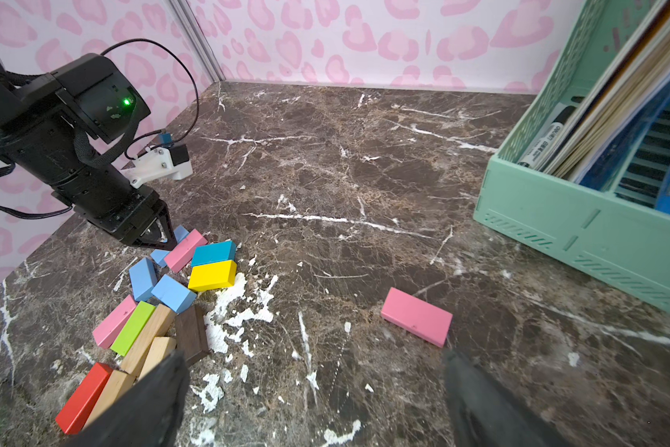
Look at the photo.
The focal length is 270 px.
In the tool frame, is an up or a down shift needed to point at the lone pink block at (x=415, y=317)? down
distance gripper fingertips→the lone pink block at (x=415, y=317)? ~19.2 cm
